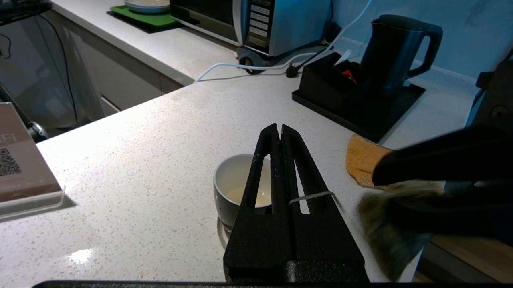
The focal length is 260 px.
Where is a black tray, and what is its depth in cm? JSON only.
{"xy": [360, 116], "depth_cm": 62.0}
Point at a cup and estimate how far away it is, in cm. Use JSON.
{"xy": [236, 180], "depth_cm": 33.8}
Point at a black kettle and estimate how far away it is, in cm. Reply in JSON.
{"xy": [394, 52], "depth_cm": 66.2}
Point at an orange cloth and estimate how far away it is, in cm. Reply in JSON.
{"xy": [362, 160], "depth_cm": 50.0}
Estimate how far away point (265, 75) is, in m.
0.76
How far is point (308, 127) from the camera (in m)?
0.58
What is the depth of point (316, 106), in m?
0.63
